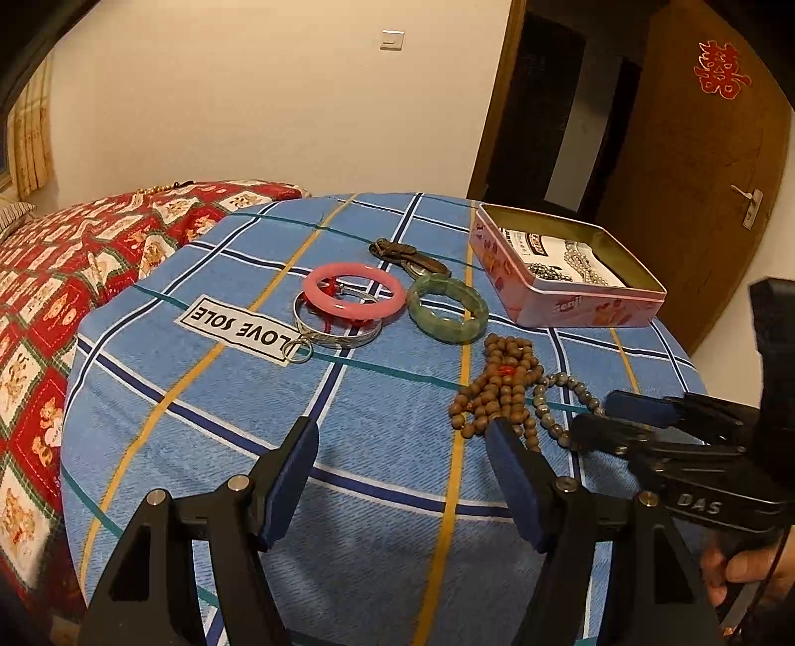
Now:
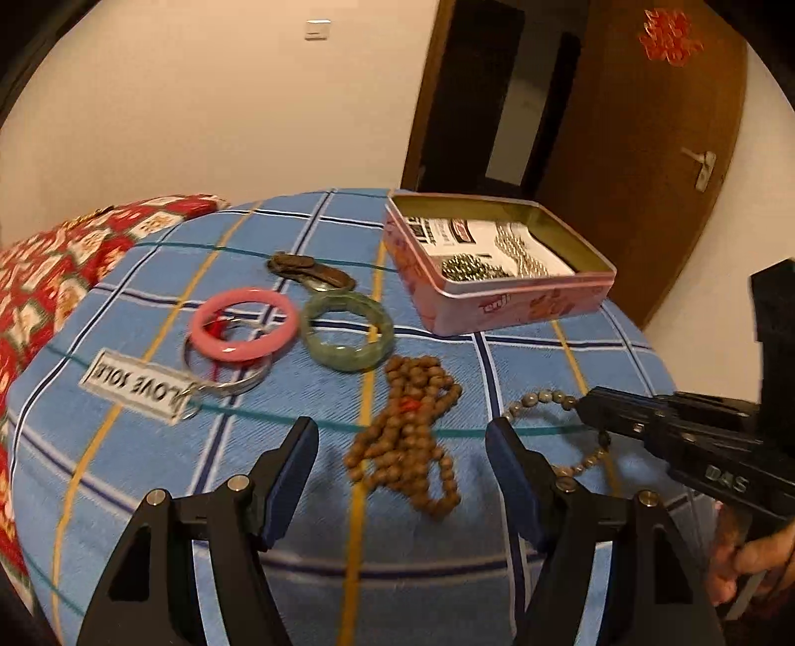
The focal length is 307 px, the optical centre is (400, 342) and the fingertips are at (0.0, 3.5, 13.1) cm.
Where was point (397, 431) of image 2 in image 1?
[497, 388]
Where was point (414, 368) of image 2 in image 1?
[511, 343]
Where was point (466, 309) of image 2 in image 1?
[546, 305]
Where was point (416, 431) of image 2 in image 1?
[512, 390]
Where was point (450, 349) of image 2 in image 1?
[531, 337]
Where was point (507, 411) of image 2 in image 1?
[576, 395]
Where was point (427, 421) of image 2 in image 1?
[521, 383]
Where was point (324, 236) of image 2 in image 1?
[417, 232]
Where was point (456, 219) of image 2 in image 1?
[532, 233]
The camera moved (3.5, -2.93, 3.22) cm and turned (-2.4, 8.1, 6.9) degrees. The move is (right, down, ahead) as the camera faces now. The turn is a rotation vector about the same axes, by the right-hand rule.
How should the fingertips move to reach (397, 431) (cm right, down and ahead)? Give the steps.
Same point in image 1: (497, 388)
Lens distortion: small
With the camera's turn undone = (497, 388) rotated by (2.4, -8.1, -6.9) degrees = (455, 365)
Shift in y = 365 - 431 = -66 px
Pixels from centre = 365 - 342 = 23 px
Depth = (focal length * move down - pixels from centre * move ahead) / shift = (307 * (-2.93) - 23 * 3.22) / (-66) = (-899.51 - 74.06) / (-66) = -973.57 / (-66) = 14.8 cm
Right of the camera = (x - centre x) * depth / focal length = (397 - 400) * 14.8 / 307 = -0.1 cm
Down from the camera = (y - centre y) * depth / focal length = (431 - 342) * 14.8 / 307 = 4.3 cm
From the fingertips = (right, down, depth) - fingertips = (-0.1, 4.3, 14.8) - (0.0, 3.5, 13.1) = (-0.1, 0.8, 1.7) cm
Between the fingers? maybe
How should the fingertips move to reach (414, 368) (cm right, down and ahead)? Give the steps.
Same point in image 1: (511, 343)
Lens distortion: small
With the camera's turn undone = (511, 343) rotated by (2.4, -8.1, -6.9) degrees = (463, 320)
Shift in x = 463 - 414 = 49 px
Pixels from centre = 463 - 400 = 63 px
Depth = (focal length * move right - pixels from centre * move ahead) / shift = (307 * 3.5 - 63 * 3.22) / 49 = (1074.5 - 202.86) / 49 = 871.64 / 49 = 17.8 cm
Right of the camera = (x - centre x) * depth / focal length = (414 - 400) * 17.8 / 307 = 0.8 cm
Down from the camera = (y - centre y) * depth / focal length = (368 - 342) * 17.8 / 307 = 1.5 cm
From the fingertips = (right, down, depth) - fingertips = (0.8, 1.5, 17.8) - (0.0, 3.5, 13.1) = (0.8, -2.0, 4.7) cm
Between the fingers? no
